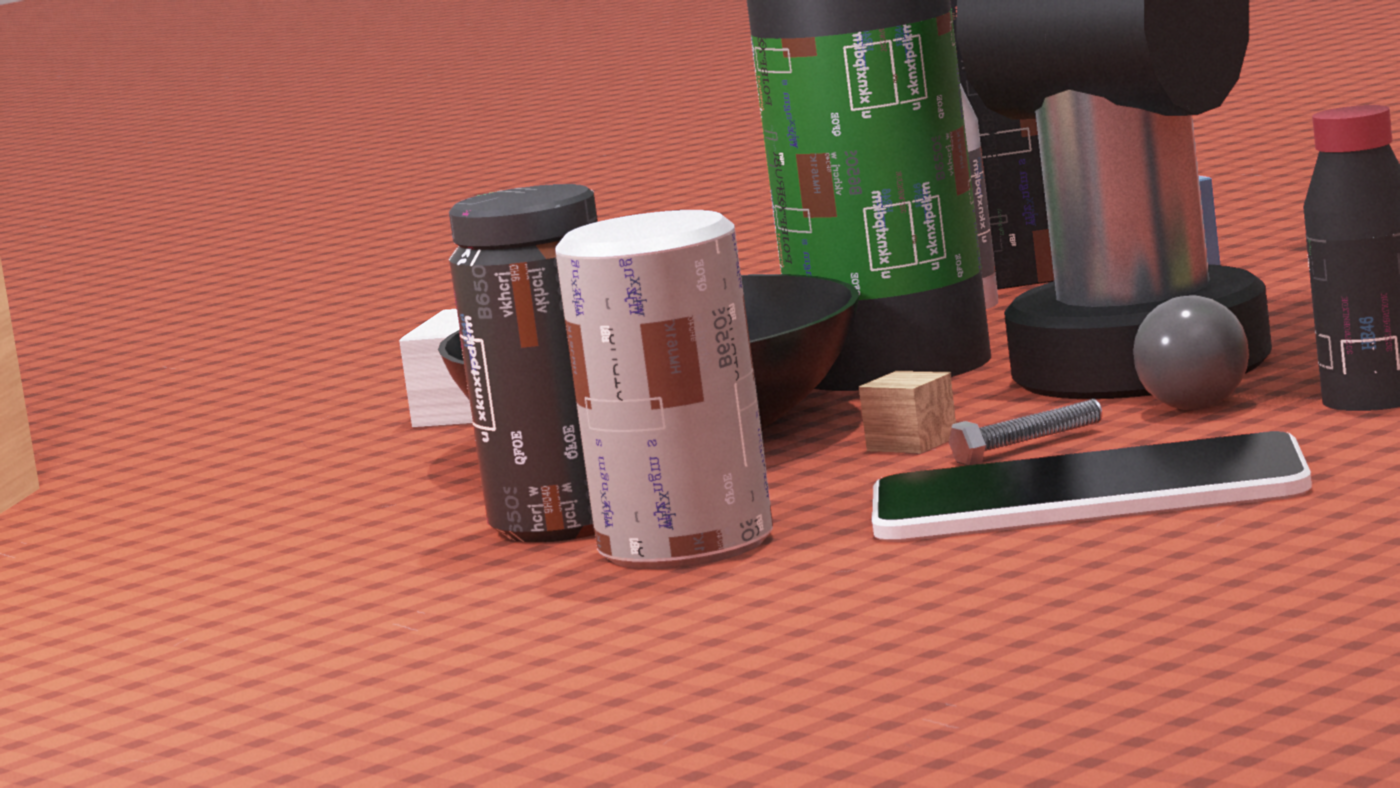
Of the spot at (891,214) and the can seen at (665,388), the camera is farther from the spot at (891,214).
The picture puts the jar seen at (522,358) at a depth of 1.43 meters.
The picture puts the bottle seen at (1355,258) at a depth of 1.48 meters.
